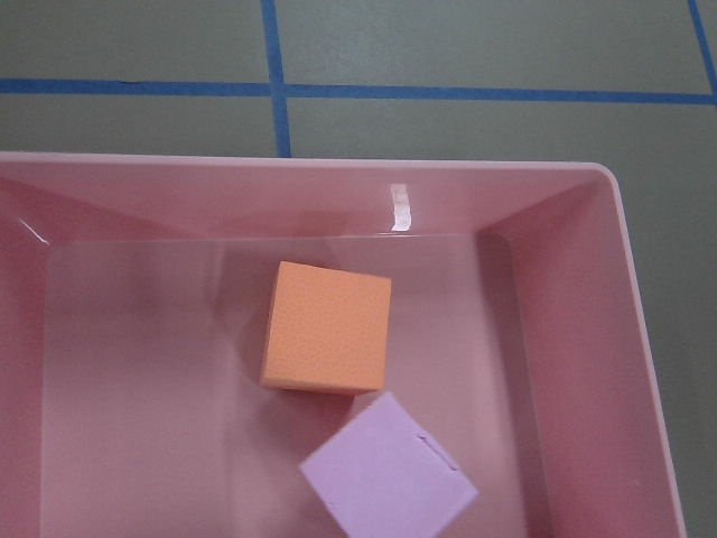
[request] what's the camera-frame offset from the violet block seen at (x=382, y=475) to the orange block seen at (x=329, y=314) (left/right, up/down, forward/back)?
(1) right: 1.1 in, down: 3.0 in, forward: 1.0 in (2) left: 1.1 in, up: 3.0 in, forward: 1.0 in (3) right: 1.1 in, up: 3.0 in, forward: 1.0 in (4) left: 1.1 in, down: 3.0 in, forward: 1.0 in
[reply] 2
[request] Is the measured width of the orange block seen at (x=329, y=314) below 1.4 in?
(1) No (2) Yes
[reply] 1
